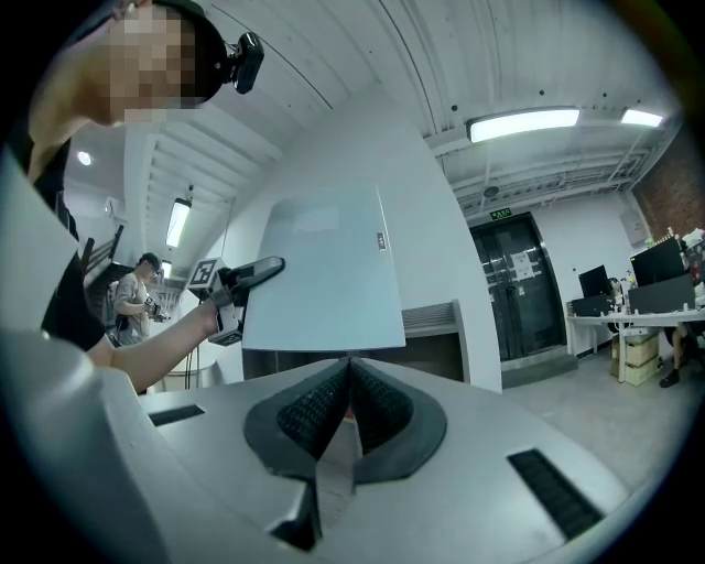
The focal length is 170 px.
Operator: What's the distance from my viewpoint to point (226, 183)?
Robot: Around 150.2 cm.
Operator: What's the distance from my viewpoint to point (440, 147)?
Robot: Around 120.4 cm.
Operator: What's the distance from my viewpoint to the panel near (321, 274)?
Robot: Around 25.6 cm.
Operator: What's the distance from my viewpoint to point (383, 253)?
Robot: Around 25.6 cm.
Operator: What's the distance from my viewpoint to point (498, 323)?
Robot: Around 227.0 cm.
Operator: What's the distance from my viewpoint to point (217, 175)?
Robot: Around 136.9 cm.
